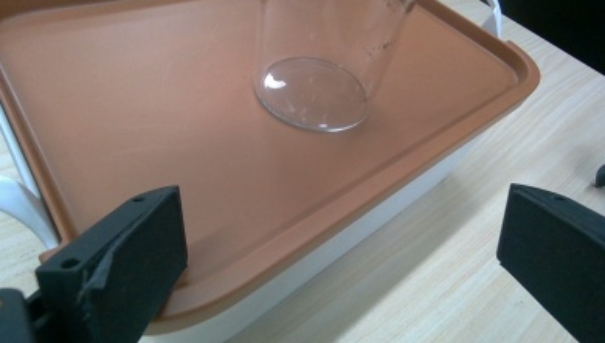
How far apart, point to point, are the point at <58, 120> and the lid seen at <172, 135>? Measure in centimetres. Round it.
About 4 cm.

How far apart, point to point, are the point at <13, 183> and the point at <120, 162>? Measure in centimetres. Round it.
About 4 cm.

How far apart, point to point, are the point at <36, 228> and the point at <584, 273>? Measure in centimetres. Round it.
About 13 cm.

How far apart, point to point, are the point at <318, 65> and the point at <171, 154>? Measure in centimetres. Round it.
About 7 cm.

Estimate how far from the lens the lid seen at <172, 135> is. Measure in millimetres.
About 132 mm.

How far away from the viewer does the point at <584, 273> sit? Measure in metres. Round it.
About 0.07 m.

